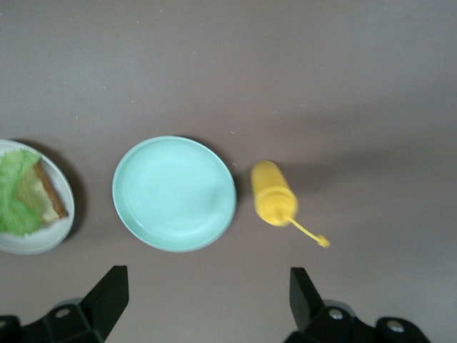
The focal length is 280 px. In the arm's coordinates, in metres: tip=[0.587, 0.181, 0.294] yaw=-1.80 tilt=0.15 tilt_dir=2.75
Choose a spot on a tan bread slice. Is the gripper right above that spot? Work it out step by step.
Tan bread slice: at (37, 193)
Where the gripper would land: (225, 164)
Offset right in the picture ≈ -0.314 m
Offset up in the picture ≈ -0.046 m
Picture right, in the arm's axes = (cos(yaw), sin(yaw)) = (cos(-1.80), sin(-1.80)) = (-0.227, -0.974)
Picture up, in the arm's axes = (-sin(yaw), cos(yaw)) = (0.974, -0.227)
Move = offset right * picture right + offset up * picture up = -0.314 * (-0.227, -0.974) + (-0.046) * (0.974, -0.227) = (0.026, 0.316) m
Target = tip + move = (0.587, 0.181) + (0.026, 0.316) = (0.613, 0.497) m
Length of the move = sqrt(0.026^2 + 0.316^2) = 0.317 m
Lined up (within 0.02 m)? 0.317 >= 0.02, so no
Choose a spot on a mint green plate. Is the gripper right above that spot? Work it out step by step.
Mint green plate: at (175, 194)
Where the gripper would land: (225, 164)
Offset right in the picture ≈ -0.087 m
Offset up in the picture ≈ -0.056 m
Picture right, in the arm's axes = (cos(yaw), sin(yaw)) = (cos(-1.80), sin(-1.80)) = (-0.227, -0.974)
Picture up, in the arm's axes = (-sin(yaw), cos(yaw)) = (0.974, -0.227)
Move = offset right * picture right + offset up * picture up = -0.087 * (-0.227, -0.974) + (-0.056) * (0.974, -0.227) = (-0.035, 0.097) m
Target = tip + move = (0.587, 0.181) + (-0.035, 0.097) = (0.552, 0.278) m
Length of the move = sqrt((-0.035)^2 + 0.097^2) = 0.103 m
Lined up (within 0.02 m)? 0.103 >= 0.02, so no
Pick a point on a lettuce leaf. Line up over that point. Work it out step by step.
Lettuce leaf: at (19, 221)
Where the gripper would land: (225, 164)
Offset right in the picture ≈ -0.344 m
Offset up in the picture ≈ -0.091 m
Picture right, in the arm's axes = (cos(yaw), sin(yaw)) = (cos(-1.80), sin(-1.80)) = (-0.227, -0.974)
Picture up, in the arm's axes = (-sin(yaw), cos(yaw)) = (0.974, -0.227)
Move = offset right * picture right + offset up * picture up = -0.344 * (-0.227, -0.974) + (-0.091) * (0.974, -0.227) = (-0.011, 0.356) m
Target = tip + move = (0.587, 0.181) + (-0.011, 0.356) = (0.576, 0.537) m
Length of the move = sqrt((-0.011)^2 + 0.356^2) = 0.356 m
Lined up to begin with (within 0.02 m)? 0.356 >= 0.02, so no
